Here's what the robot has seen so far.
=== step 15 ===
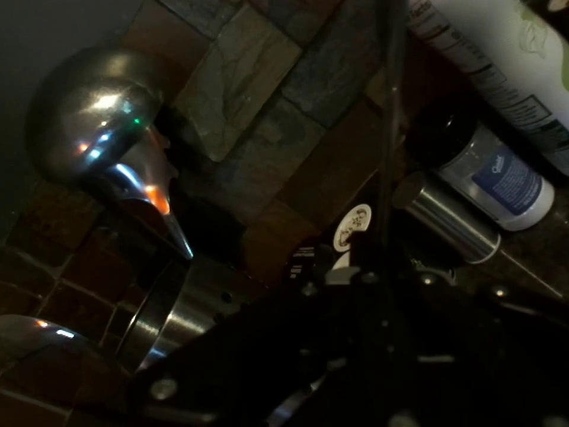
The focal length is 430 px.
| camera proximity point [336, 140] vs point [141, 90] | Point [141, 90] |
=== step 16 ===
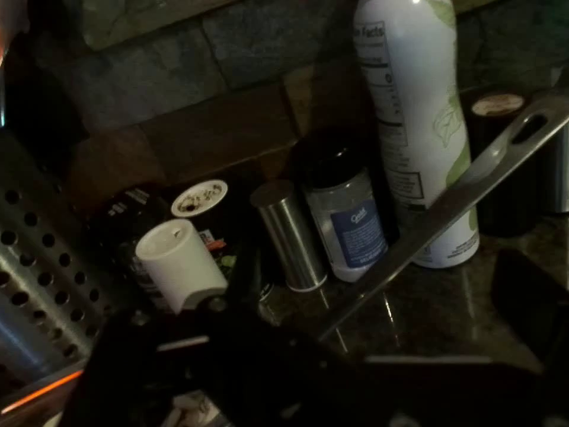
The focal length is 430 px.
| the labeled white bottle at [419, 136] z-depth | 238 mm |
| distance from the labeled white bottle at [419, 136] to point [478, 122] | 50 mm |
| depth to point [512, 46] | 265 mm |
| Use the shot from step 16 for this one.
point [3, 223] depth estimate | 222 mm |
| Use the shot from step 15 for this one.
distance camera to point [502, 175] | 279 mm |
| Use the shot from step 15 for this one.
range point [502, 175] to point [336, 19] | 146 mm |
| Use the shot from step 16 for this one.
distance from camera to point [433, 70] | 218 mm |
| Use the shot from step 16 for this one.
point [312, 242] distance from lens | 305 mm |
